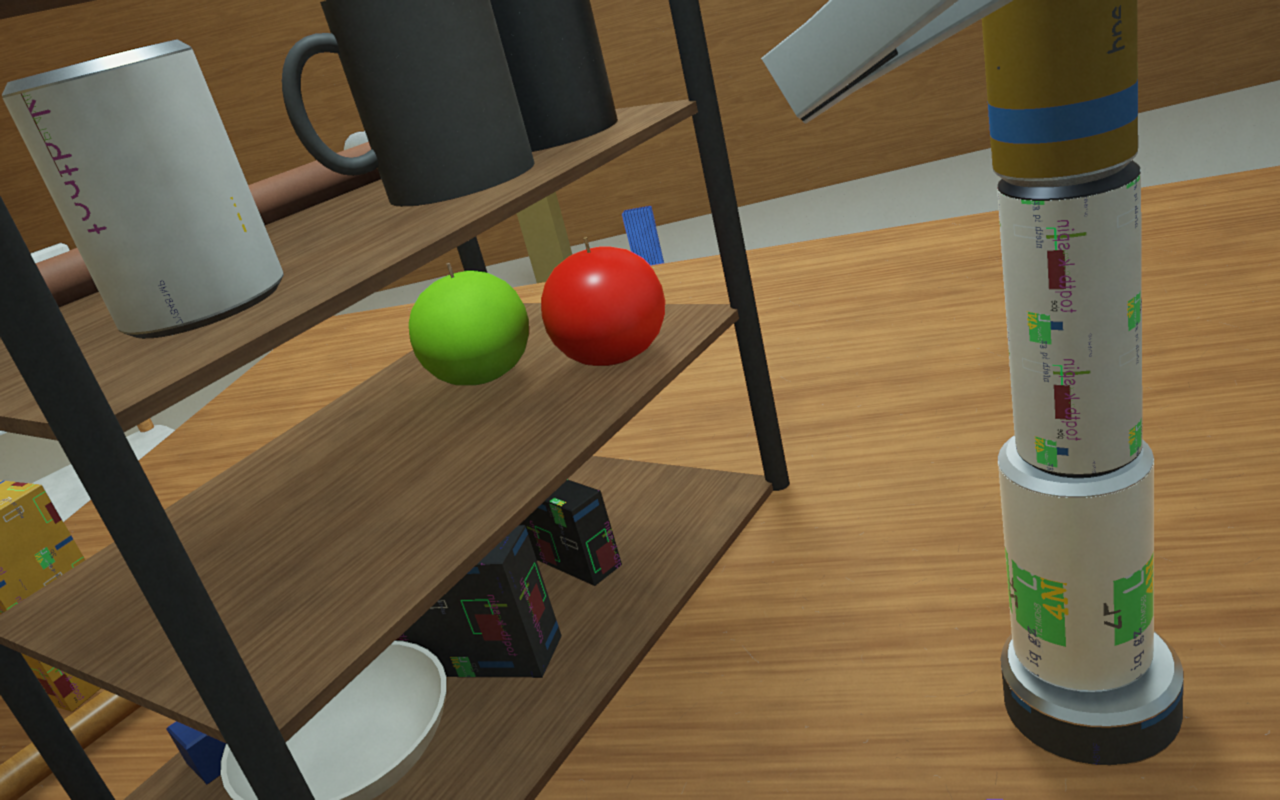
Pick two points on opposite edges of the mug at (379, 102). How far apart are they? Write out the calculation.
Actual size: about 12.0 cm
Endpoints: (292, 126), (507, 67)
Apparent size = sqrt((507 - 292)^2 + (126 - 67)^2) = 223 px
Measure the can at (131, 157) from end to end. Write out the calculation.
Actual size: about 10.9 cm
Endpoints: (92, 60), (200, 326)
Apparent size = sqrt((200 - 92)^2 + (326 - 60)^2) = 287 px
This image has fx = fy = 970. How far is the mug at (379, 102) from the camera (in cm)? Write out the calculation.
Distance = focal length * actual size / apparent size = 970 * 12.0 / 223 = 52.2 cm
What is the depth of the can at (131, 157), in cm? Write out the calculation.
Distance = focal length * actual size / apparent size = 970 * 10.9 / 287 = 36.8 cm
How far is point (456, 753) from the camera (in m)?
0.578
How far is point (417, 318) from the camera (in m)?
0.652
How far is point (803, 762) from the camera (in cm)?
52.3
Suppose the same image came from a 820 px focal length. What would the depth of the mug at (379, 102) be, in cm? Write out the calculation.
Distance = focal length * actual size / apparent size = 820 * 12.0 / 223 = 44.1 cm
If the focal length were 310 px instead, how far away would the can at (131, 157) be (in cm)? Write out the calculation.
Distance = focal length * actual size / apparent size = 310 * 10.9 / 287 = 11.8 cm
